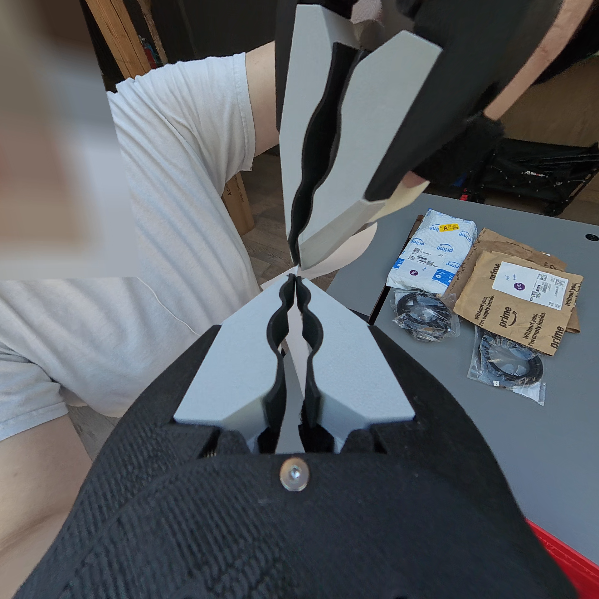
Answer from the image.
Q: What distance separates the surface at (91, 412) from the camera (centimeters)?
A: about 151.3 centimeters
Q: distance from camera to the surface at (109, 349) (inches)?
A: about 12.1 inches
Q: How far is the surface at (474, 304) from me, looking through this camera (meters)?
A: about 0.689 meters
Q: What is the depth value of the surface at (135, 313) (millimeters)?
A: about 321 millimeters
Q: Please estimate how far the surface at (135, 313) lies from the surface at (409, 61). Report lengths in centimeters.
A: about 35.9 centimeters
